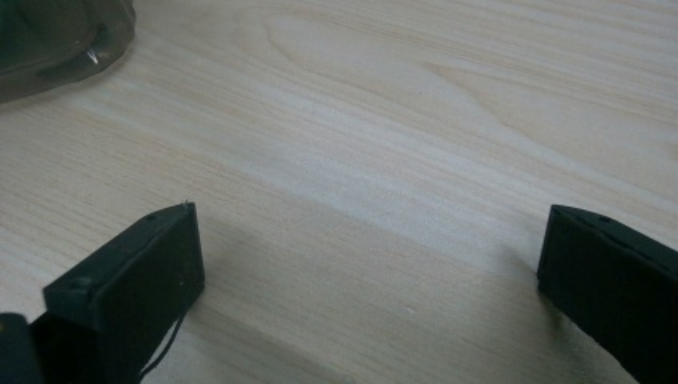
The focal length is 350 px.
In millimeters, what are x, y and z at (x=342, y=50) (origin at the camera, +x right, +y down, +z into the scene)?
(2, -56, 138)

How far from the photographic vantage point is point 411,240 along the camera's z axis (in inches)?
4.01

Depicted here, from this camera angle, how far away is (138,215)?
0.349 feet

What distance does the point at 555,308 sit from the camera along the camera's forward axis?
93 mm

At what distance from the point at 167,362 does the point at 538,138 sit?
13.1 cm

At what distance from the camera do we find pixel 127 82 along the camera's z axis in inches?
5.18

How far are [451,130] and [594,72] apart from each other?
6.5 centimetres

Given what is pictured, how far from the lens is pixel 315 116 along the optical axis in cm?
12.3

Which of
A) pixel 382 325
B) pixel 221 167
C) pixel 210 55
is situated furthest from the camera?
pixel 210 55

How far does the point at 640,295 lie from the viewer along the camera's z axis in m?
0.061

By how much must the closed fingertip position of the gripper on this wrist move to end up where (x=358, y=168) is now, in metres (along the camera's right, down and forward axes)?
(-0.002, -0.014, 0.001)

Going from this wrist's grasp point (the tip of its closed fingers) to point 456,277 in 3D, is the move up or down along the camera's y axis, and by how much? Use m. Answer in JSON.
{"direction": "down", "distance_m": 0.017}

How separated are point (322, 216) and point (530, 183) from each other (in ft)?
0.219

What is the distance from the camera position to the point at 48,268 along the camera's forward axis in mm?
99

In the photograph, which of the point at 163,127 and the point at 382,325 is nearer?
the point at 382,325

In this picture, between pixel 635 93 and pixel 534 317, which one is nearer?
pixel 534 317

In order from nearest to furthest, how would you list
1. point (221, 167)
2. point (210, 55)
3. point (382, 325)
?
1. point (382, 325)
2. point (221, 167)
3. point (210, 55)

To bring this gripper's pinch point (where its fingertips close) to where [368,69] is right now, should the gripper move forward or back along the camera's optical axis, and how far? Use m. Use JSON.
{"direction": "forward", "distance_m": 0.021}

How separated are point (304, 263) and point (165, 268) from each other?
1.55 inches

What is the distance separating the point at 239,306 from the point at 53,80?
0.113m

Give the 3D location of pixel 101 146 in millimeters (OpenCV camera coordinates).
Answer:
(-81, -15, 118)

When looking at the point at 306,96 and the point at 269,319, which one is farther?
the point at 306,96

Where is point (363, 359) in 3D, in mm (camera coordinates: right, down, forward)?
(6, 42, 87)

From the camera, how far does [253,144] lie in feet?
0.386

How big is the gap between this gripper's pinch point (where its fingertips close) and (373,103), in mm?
41

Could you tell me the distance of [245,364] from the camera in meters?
0.087
